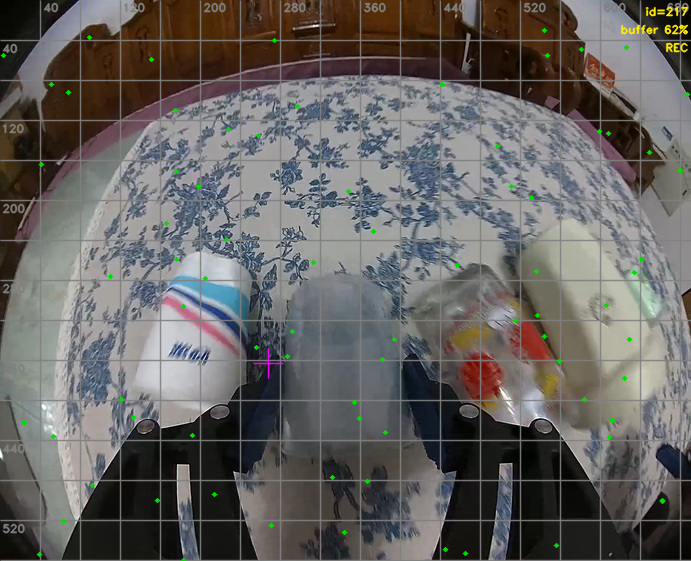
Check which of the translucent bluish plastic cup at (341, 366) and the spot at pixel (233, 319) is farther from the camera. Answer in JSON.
{"answer": "spot at pixel (233, 319)"}
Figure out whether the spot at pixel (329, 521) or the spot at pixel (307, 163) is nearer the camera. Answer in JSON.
{"answer": "spot at pixel (329, 521)"}
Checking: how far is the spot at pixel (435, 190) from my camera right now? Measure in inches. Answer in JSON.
{"answer_in": 8.9}
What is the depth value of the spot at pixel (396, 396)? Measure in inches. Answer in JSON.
{"answer_in": 4.0}
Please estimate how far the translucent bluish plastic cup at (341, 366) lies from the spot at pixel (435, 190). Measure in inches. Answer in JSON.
{"answer_in": 7.8}
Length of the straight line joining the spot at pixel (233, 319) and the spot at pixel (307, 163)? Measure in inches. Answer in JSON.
{"answer_in": 7.2}
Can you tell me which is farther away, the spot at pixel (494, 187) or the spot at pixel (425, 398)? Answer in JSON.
{"answer": "spot at pixel (494, 187)"}
